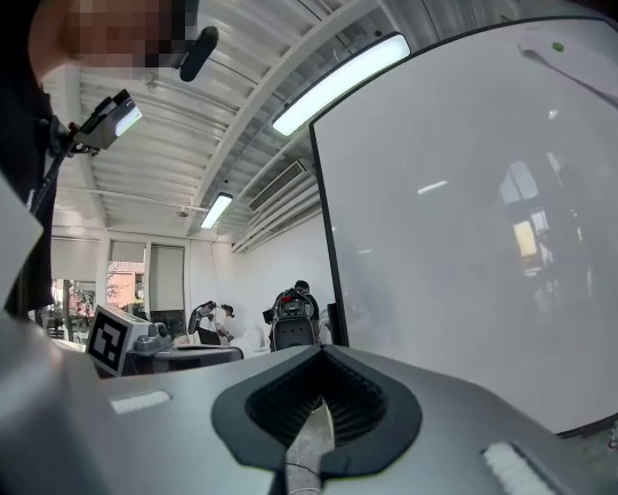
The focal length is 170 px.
Depth comparison of the spot at pixel [383, 348] and the spot at pixel [192, 198]: the farther is the spot at pixel [192, 198].
In the real scene, the spot at pixel [298, 229] and the spot at pixel [214, 245] are separated by 2.31 m, point to point.
From the spot at pixel [467, 302] to the spot at pixel [192, 198] it is 3.22 m.
